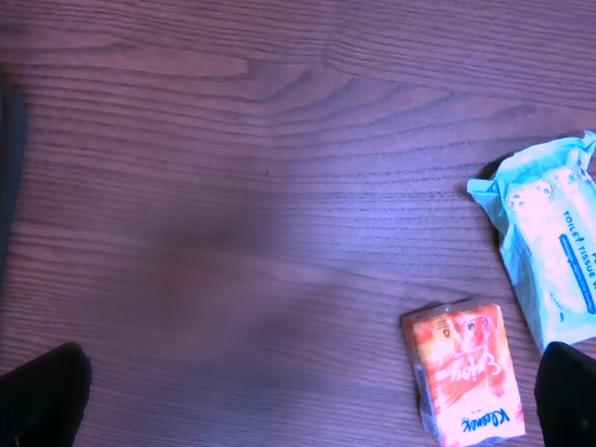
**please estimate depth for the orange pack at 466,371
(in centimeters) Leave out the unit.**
21.9

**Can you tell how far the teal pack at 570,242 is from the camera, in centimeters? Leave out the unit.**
22.4

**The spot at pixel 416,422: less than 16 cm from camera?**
no

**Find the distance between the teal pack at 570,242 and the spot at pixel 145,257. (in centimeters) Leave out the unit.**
25.1

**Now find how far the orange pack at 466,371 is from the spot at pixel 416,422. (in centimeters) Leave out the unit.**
5.6

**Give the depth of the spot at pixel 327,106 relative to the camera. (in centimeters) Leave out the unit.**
25.5

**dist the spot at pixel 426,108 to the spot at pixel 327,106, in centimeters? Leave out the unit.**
6.3

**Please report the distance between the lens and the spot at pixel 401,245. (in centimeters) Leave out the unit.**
25.2

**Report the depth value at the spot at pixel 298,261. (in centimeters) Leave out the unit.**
25.2

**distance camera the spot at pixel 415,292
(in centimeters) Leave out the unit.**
25.1

